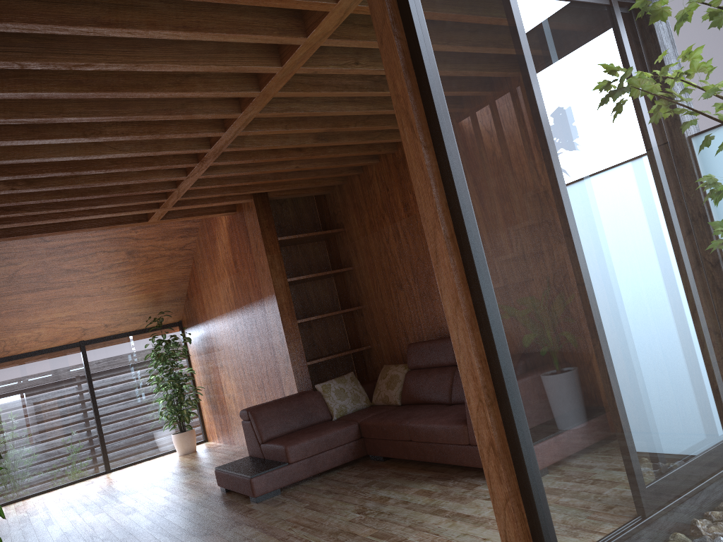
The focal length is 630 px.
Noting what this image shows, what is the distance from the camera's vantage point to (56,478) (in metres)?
6.96

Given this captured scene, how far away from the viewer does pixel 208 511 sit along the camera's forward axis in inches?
170

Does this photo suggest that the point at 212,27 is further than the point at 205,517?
No

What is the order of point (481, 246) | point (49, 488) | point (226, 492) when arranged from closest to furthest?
point (481, 246) → point (226, 492) → point (49, 488)

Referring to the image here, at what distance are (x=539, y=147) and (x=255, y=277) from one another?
419cm

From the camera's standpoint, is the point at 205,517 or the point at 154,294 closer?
the point at 205,517

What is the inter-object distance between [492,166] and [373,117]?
2354mm

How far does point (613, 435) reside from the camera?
1.85m

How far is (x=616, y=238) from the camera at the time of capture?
1.74 meters

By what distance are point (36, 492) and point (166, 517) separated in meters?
3.34

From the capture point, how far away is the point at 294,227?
20.2 ft

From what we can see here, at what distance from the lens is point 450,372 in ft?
14.7

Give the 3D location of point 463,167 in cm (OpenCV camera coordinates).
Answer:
(32, -37, 219)

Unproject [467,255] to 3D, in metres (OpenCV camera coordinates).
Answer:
(0.34, -0.07, 2.21)

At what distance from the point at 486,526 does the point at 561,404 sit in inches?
43.0

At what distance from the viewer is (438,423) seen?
3.89 m

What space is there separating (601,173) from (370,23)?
1651mm

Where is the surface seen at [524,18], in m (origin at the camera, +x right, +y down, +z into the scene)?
(0.46, -0.76, 1.87)

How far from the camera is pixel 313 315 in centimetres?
607

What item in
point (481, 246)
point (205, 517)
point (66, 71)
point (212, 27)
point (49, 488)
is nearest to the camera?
point (481, 246)

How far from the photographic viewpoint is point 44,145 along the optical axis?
3428mm

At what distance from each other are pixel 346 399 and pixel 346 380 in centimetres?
19

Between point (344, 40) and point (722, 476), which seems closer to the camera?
point (722, 476)
